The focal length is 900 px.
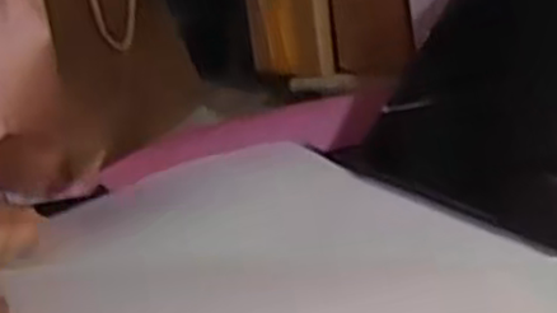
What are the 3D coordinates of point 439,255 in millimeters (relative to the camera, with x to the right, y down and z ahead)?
(109, 67, 601)

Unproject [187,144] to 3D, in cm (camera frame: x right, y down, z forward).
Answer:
(-9.3, -1.2, 95.5)

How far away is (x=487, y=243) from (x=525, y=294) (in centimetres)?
8.8

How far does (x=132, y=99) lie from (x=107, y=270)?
0.484m

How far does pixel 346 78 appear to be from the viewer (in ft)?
3.342

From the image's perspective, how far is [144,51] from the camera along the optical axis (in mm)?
997

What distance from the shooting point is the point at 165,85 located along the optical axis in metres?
1.049

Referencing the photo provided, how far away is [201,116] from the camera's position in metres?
1.092

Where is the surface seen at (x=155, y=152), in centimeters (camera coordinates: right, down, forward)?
(-12.4, -0.4, 94.2)

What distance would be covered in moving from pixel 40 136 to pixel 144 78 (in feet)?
0.477

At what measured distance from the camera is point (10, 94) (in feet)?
2.918

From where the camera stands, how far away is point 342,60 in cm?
102.9

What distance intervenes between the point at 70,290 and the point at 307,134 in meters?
0.526

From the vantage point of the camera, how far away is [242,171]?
76.6 centimetres

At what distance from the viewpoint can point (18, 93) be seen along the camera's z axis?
88.2cm

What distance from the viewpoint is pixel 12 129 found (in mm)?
903
